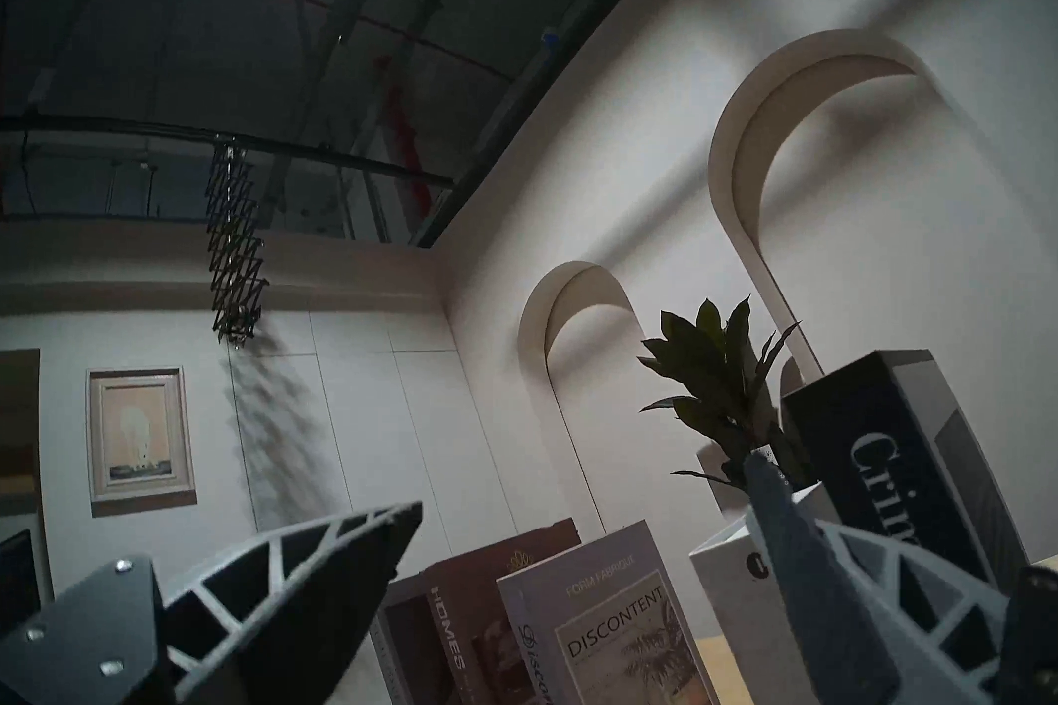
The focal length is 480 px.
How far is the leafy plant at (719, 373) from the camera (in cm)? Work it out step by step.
Physical size ≈ 59.4 cm
Endpoints: (712, 304), (732, 486)
Size in pixels = sqrt((732 - 712)^2 + (486 - 304)^2) = 183 px
Distance from the camera = focal length * physical size / size in pixels = 480 * 59.4 / 183 = 155.8 cm
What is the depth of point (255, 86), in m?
3.054
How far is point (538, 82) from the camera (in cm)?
230.9
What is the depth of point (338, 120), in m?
3.748
